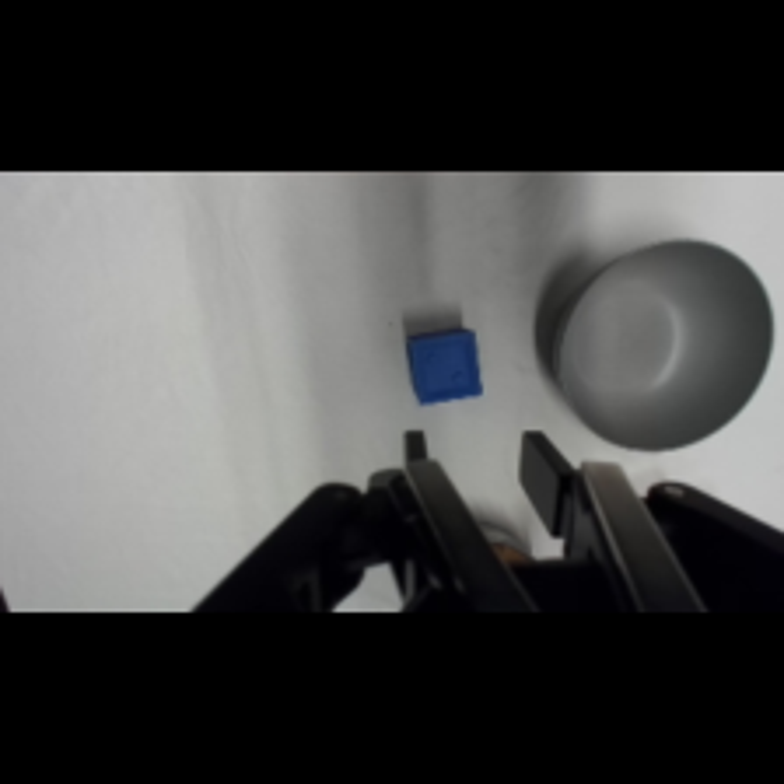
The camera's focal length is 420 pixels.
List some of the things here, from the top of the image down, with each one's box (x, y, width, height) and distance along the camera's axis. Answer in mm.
- gray bowl: [556, 242, 218, 210]; 413 mm
- blue cube: [410, 329, 73, 77]; 367 mm

